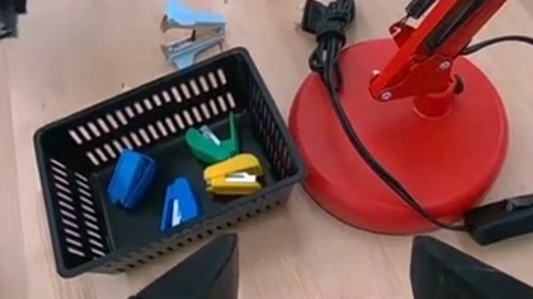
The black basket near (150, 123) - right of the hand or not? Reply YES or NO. NO
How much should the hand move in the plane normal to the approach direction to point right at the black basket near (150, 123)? 0.107 m to the left, 0.033 m down
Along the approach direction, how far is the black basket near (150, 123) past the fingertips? 0.247 m
